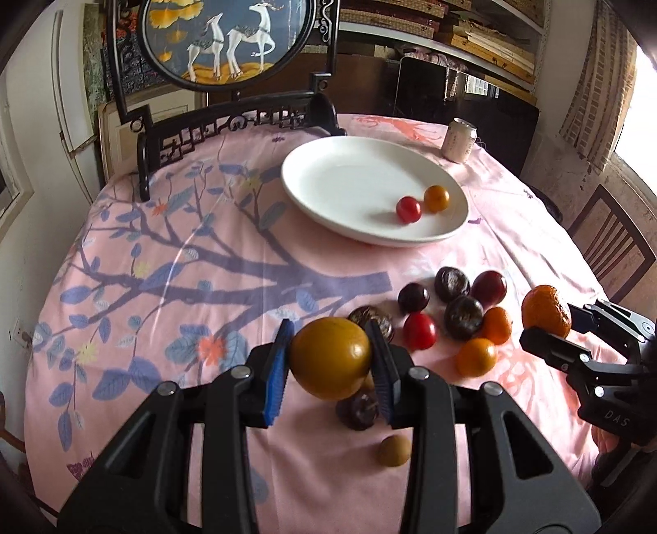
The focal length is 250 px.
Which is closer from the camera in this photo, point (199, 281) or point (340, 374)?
point (340, 374)

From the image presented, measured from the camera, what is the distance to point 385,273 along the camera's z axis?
0.821ft

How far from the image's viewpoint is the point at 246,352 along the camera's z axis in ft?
0.61

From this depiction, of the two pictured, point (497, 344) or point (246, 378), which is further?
point (497, 344)

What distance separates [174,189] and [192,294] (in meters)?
0.21

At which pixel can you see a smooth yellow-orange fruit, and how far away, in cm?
(329,357), 9.3 cm

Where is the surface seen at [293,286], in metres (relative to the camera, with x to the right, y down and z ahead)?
(-0.032, 0.024, 0.230)

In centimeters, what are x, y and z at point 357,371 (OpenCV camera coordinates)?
(1.1, 4.5, 9.4)

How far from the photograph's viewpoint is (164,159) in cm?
35.0

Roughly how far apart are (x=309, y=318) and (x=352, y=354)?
12.1cm

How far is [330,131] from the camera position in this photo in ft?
1.54

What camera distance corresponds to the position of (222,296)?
216 millimetres

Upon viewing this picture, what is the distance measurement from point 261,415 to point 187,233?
260 mm

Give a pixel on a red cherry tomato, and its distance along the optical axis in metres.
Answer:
[408, 209], 0.281 metres

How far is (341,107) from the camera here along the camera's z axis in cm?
101.6

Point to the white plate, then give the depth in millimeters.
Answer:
(340,180), 343 millimeters

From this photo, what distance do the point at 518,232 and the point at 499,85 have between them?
4.089 feet

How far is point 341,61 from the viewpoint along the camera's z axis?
854 mm

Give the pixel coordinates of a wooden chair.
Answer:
(612, 242)

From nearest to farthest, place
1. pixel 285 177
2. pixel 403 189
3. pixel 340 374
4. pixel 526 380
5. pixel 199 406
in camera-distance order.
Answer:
pixel 199 406, pixel 340 374, pixel 526 380, pixel 285 177, pixel 403 189

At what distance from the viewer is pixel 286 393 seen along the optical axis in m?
0.17
